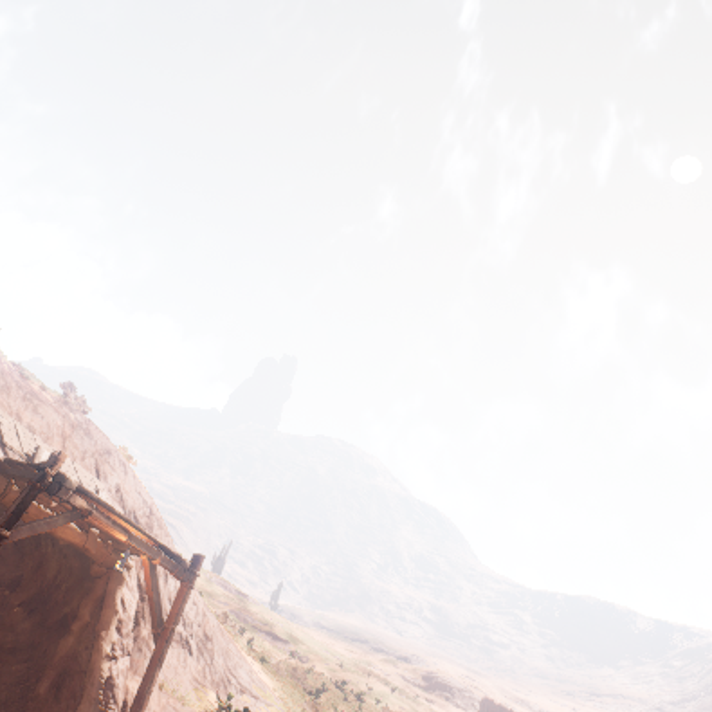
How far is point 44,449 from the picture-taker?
13.8 meters

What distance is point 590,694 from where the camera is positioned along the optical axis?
3214 inches

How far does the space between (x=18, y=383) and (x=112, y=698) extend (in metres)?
8.44

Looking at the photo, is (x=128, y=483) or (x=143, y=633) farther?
(x=128, y=483)

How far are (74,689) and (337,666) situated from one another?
36.1 m

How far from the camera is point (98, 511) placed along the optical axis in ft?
39.1

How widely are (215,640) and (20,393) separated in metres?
9.41

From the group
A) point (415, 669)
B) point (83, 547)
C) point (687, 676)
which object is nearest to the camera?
point (83, 547)

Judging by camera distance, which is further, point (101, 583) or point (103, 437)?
point (103, 437)

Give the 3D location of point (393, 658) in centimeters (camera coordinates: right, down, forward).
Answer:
(397, 3298, 6977)

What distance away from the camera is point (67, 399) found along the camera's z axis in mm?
19123

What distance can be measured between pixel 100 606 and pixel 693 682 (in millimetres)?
94541

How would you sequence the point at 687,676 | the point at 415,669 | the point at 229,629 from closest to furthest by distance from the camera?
1. the point at 229,629
2. the point at 415,669
3. the point at 687,676

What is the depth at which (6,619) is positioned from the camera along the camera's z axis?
15.1 m

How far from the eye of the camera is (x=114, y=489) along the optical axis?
17.6 meters

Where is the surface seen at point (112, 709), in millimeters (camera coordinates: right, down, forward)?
(-5402, 7609, 13672)

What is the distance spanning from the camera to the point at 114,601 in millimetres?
14566

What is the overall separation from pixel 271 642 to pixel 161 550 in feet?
124

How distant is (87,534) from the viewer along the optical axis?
14268 millimetres

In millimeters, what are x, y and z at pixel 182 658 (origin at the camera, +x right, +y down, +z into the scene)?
(-4758, 8032, 16760)

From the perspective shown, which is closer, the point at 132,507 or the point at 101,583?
the point at 101,583

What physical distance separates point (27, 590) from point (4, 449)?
4.30 m

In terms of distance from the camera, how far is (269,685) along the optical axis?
65.4 ft
